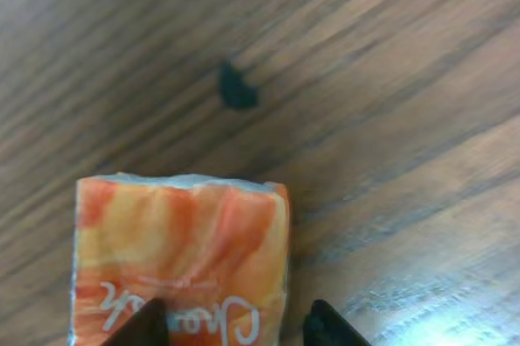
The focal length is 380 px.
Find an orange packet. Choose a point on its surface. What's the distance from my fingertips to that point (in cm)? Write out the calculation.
Where the fingertips would meet: pixel (230, 320), depth: about 9.5 cm
Orange packet: pixel (182, 237), depth: about 8.8 cm
Forward = object depth - fingertip depth = 8.8 - 9.5 = -0.7 cm
Right of the fingertips: about -1.1 cm
Down from the fingertips: about -2.2 cm
Total distance = sqrt(forward^2 + right^2 + down^2) = sqrt((-0.7)^2 + (-1.1)^2 + (-2.2)^2) = 2.6 cm
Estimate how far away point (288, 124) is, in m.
0.110
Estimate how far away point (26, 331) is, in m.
0.127
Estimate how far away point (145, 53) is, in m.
0.118
